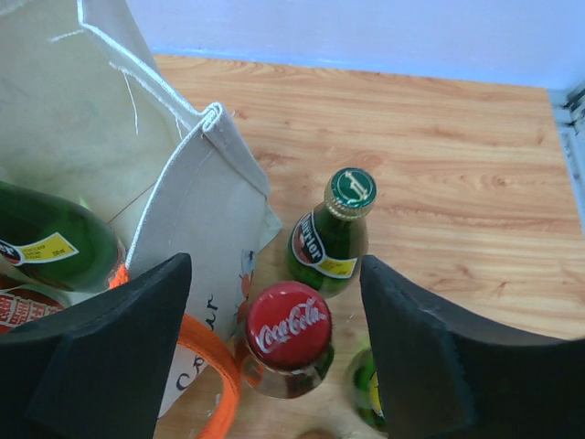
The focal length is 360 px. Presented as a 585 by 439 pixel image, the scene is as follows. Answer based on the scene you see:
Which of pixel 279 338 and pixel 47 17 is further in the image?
pixel 47 17

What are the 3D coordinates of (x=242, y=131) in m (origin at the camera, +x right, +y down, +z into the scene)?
(-0.057, -0.103, 0.426)

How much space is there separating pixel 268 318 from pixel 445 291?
0.995ft

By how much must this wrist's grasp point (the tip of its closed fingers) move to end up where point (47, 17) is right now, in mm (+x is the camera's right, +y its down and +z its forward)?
(-119, -123, 34)

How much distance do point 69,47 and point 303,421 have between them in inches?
12.89

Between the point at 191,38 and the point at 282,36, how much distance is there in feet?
0.389

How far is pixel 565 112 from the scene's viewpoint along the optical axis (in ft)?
1.572

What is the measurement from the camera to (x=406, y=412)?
92 mm

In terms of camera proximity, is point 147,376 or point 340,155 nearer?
point 147,376

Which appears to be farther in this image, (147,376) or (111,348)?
(147,376)

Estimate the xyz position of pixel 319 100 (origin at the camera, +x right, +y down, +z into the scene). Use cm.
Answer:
(3.7, -14.7, 44.8)

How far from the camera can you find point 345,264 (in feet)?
0.807

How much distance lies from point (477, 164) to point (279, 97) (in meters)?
0.254

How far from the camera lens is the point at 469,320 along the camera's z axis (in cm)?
8.1

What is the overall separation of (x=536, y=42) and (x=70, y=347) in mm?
544

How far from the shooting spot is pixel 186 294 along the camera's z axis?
0.470ft

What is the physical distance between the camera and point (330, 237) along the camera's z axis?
224 millimetres

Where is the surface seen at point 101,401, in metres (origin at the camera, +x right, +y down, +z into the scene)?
(-0.042, 0.042, 0.079)

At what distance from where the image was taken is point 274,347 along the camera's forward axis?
0.106 meters

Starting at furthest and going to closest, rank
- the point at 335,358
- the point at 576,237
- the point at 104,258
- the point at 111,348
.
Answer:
the point at 576,237
the point at 335,358
the point at 104,258
the point at 111,348

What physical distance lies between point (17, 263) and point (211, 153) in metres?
0.191

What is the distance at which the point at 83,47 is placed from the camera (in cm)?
20.4

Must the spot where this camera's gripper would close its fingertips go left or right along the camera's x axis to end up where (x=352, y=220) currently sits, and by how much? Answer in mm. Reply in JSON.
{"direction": "right", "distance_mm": 43}

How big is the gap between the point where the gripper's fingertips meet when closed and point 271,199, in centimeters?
24.7

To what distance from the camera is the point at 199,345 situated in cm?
15.5

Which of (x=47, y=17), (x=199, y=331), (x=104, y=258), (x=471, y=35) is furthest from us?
(x=471, y=35)

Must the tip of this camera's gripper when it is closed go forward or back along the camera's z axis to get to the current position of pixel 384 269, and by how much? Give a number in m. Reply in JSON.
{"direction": "back", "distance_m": 0.025}
